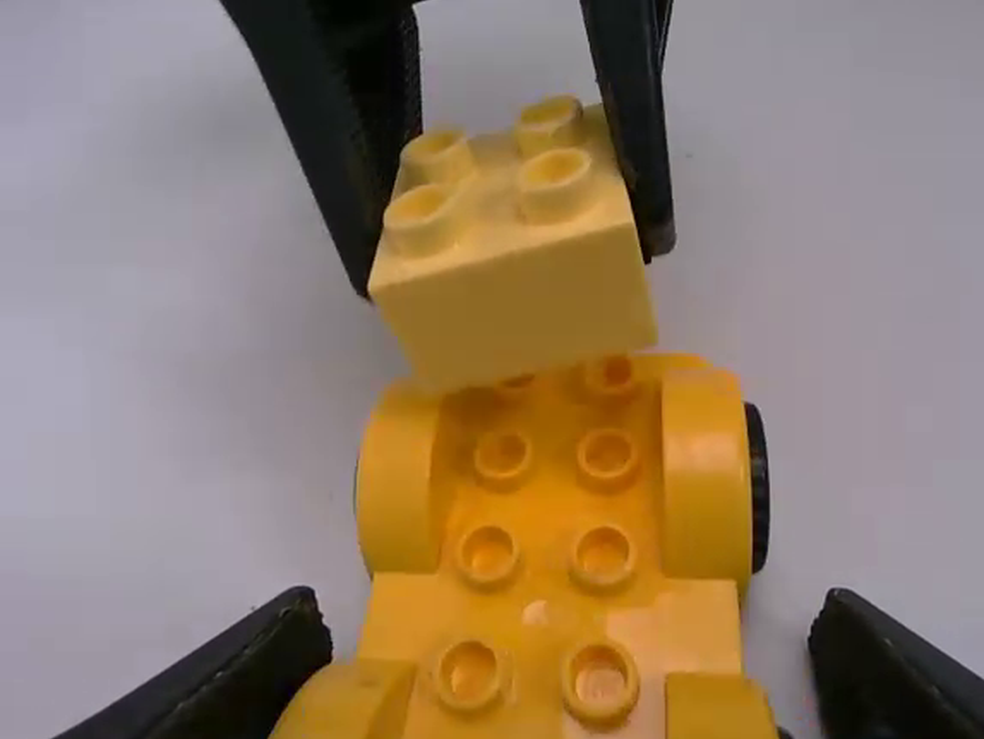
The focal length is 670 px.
how wide is the block, more than 1 centimeter? -> yes
How far is the block from where the picture was taken, in cm? -> 8.2 centimeters
